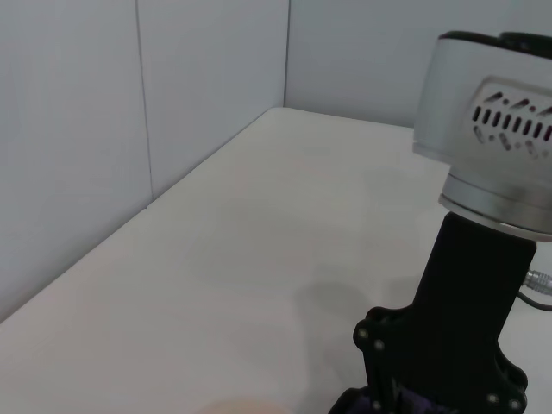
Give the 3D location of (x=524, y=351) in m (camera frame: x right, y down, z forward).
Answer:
(0.200, 0.111, 0.417)

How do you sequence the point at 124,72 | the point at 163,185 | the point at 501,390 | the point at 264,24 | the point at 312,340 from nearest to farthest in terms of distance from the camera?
the point at 501,390, the point at 312,340, the point at 124,72, the point at 163,185, the point at 264,24

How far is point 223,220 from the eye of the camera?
1.845 ft

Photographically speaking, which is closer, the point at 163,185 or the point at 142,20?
the point at 142,20

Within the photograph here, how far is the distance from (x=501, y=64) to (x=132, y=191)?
0.410 meters

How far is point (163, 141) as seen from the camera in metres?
0.583

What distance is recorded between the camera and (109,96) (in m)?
0.481

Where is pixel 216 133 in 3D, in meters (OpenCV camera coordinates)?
(-0.073, -0.102, 0.701)

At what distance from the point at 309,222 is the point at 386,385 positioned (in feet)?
0.931

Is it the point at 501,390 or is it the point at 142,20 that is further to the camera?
the point at 142,20

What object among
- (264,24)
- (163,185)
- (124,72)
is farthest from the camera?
(264,24)

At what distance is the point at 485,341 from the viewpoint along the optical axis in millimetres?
267

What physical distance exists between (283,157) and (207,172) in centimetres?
11.1

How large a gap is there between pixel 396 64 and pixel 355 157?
0.617ft

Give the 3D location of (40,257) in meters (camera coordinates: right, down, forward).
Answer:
(-0.196, 0.041, 0.452)

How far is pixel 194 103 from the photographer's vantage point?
0.626 m

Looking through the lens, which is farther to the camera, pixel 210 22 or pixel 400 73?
pixel 400 73

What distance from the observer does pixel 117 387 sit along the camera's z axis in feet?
1.202

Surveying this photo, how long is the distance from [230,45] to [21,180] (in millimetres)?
355

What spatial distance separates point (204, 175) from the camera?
65.0cm

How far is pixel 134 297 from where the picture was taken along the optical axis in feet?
1.471

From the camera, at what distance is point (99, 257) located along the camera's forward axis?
19.46 inches

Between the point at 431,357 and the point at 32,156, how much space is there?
0.325m
